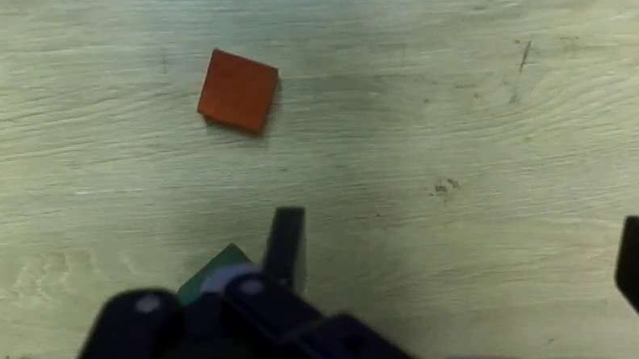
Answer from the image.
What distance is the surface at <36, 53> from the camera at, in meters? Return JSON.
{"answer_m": 0.363}
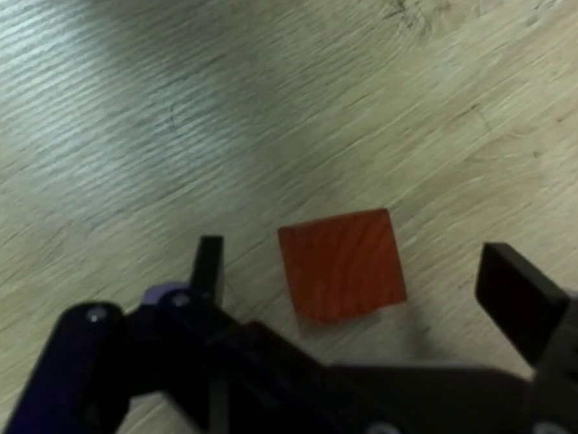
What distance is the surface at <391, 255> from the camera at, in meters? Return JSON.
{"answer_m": 0.203}
